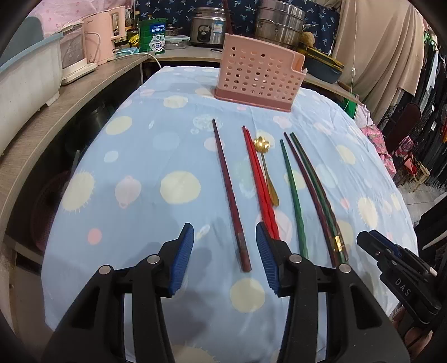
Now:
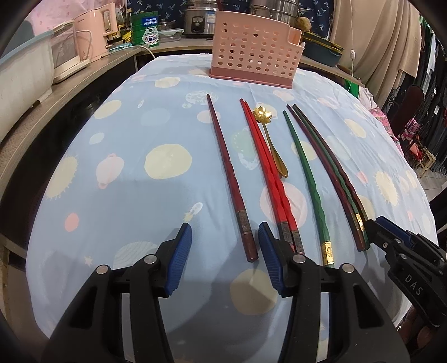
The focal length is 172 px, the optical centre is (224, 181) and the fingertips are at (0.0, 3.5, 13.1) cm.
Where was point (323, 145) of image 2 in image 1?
[312, 174]
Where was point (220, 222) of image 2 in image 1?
[224, 243]
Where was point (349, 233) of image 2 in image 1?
[326, 253]
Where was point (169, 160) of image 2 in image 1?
[182, 187]
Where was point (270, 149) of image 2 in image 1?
[266, 179]
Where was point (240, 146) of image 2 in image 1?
[241, 176]
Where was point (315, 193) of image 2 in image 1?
[300, 219]
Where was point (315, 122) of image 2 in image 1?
[308, 150]
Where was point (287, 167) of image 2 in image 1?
[278, 197]
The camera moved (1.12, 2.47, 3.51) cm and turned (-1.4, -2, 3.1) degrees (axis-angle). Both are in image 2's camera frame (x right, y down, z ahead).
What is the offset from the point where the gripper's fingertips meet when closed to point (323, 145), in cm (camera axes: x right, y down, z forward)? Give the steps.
In image 1: (312, 174)
Lens distortion: too large to triangulate
Estimated depth ≈ 19.8 cm
Right of the camera ≈ 13.2 cm
Down from the camera ≈ -4.7 cm
Offset = (right, down, depth) - fingertips = (13.2, -4.7, 19.8) - (0.0, 3.5, 13.1) = (13.2, -8.2, 6.7) cm
Would closing now pinch that exact spot? no
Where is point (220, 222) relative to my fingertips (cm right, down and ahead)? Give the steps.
In image 1: (224, 243)
Lens distortion: too large to triangulate
Estimated depth ≈ 13.0 cm
Right of the camera = (x - centre x) * depth / focal length = (220 - 224) * 13.0 / 172 = -0.3 cm
Down from the camera = (y - centre y) * depth / focal length = (222 - 181) * 13.0 / 172 = 3.1 cm
Offset = (right, down, depth) - fingertips = (-0.3, 3.1, 13.0) - (0.0, 3.5, 13.1) = (-0.3, -0.4, -0.1) cm
Would closing now pinch that exact spot? yes
